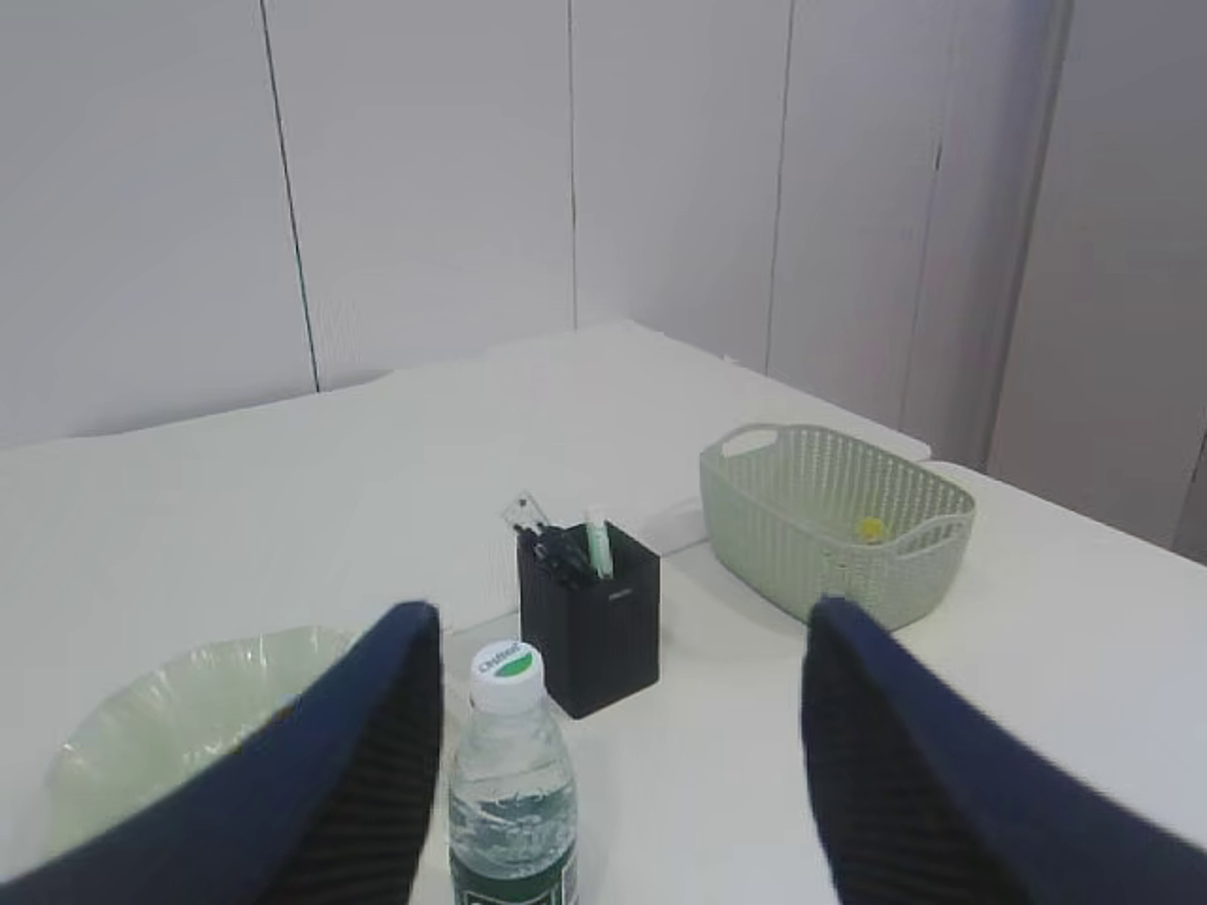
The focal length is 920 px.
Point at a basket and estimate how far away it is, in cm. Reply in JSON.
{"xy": [830, 517], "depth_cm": 85.6}
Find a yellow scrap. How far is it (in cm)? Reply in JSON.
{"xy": [870, 528], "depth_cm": 80.6}
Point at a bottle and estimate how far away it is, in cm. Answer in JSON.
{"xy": [510, 790], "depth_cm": 41.2}
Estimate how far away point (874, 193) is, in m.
1.64
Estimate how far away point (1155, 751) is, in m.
0.60
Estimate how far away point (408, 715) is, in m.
0.10
